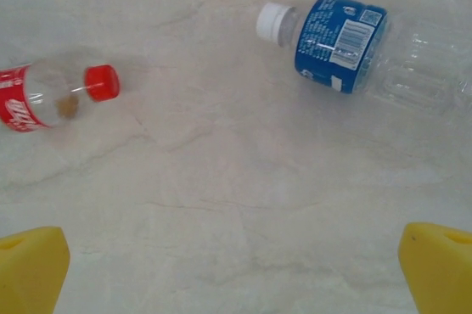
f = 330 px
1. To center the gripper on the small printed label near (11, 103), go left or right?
Left
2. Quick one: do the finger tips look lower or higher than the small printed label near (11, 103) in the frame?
Lower
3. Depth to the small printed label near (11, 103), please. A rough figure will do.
Around 27 cm
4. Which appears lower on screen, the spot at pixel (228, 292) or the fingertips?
The spot at pixel (228, 292)
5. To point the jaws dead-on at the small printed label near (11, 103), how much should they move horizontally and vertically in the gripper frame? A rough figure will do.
18 cm to the left, 4 cm down
